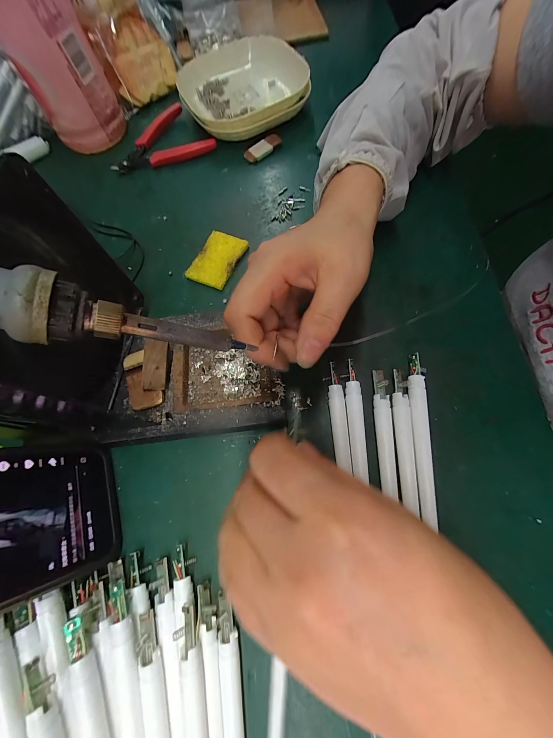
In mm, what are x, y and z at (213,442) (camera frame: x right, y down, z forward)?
(-47, 55, 204)

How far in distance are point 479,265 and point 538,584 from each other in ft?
0.761

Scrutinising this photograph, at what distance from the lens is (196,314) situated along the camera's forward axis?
0.751 ft

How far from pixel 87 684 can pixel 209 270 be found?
0.276 meters

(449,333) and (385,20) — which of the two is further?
(385,20)

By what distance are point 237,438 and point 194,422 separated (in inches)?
1.33

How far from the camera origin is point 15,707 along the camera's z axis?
12.6 centimetres

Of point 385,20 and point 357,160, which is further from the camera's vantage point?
point 385,20

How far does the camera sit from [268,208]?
0.279 meters

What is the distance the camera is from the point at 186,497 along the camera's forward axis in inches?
7.54

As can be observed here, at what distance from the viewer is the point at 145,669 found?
14.6 centimetres

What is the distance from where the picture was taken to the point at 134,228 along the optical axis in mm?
279

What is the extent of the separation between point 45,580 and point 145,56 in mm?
536

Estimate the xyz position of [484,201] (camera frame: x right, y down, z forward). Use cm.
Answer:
(25.2, -20.3, 32.9)

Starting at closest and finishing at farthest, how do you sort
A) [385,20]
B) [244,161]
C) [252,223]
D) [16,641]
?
[16,641] < [252,223] < [244,161] < [385,20]

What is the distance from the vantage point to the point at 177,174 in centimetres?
31.3

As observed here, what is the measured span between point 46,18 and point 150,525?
432mm

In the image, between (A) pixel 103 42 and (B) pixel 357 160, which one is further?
(A) pixel 103 42

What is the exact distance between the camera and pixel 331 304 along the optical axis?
14.8 cm

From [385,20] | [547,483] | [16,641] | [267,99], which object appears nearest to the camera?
[16,641]

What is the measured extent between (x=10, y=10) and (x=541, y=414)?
1.705 ft

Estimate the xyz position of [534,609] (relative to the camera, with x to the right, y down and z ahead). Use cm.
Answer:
(14.7, 13.7, 15.5)

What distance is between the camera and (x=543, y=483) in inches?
6.95
